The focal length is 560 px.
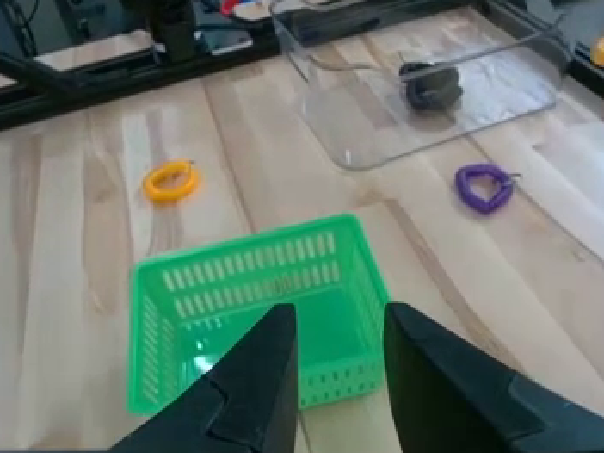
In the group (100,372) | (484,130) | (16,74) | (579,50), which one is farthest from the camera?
(16,74)

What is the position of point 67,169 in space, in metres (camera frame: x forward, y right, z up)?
(0.565, -0.237, 0.057)

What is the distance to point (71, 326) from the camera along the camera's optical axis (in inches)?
16.22

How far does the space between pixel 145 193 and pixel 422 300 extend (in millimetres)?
275

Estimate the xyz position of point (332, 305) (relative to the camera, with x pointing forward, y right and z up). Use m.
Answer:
(0.390, 0.021, -0.055)

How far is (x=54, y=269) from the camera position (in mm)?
459

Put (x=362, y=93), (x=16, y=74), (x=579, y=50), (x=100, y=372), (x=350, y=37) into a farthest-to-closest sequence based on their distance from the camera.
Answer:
(x=350, y=37)
(x=16, y=74)
(x=579, y=50)
(x=362, y=93)
(x=100, y=372)

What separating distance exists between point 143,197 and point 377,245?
22.3cm

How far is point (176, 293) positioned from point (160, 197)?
14.7 cm

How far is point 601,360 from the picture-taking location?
335 mm

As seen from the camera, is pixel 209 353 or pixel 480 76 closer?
pixel 209 353

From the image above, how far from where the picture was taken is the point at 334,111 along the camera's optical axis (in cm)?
47.5

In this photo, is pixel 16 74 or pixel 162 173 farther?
pixel 16 74

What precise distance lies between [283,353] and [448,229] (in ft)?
1.212

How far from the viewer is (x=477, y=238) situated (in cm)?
42.1

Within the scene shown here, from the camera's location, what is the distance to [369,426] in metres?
0.325

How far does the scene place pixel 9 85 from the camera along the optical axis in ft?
2.240

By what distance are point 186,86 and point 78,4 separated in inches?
99.02

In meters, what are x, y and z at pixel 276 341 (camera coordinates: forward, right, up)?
(0.086, -0.004, -0.018)

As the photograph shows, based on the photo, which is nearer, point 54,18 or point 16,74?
point 16,74

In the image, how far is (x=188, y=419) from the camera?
6.2 centimetres

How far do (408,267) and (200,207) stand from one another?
0.192 m

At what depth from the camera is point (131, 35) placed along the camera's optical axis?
0.769 m
